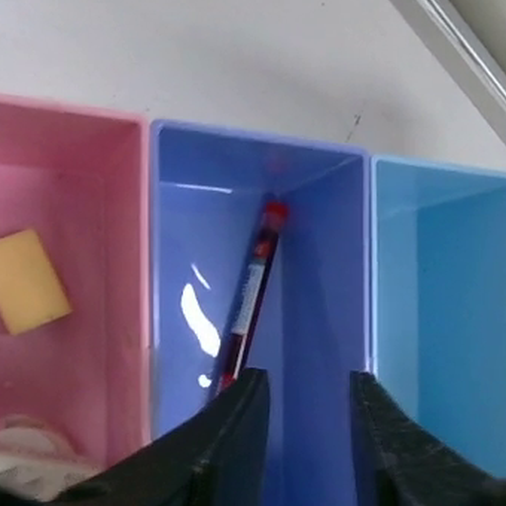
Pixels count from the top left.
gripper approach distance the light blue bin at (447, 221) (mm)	125
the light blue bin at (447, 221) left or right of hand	right
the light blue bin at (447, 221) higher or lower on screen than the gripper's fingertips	higher
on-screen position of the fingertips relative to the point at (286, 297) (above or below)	below
